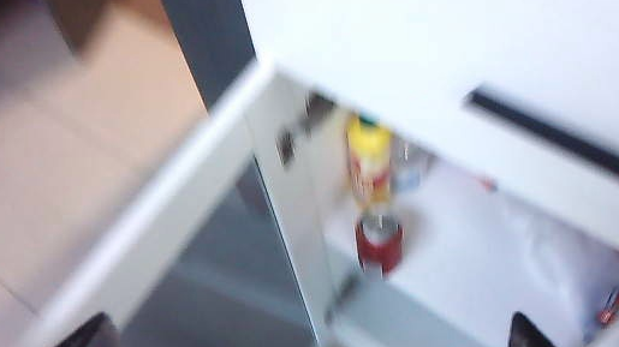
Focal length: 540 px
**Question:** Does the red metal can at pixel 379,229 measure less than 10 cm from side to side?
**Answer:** Yes

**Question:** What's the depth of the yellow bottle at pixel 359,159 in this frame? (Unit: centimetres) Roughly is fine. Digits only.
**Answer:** 76

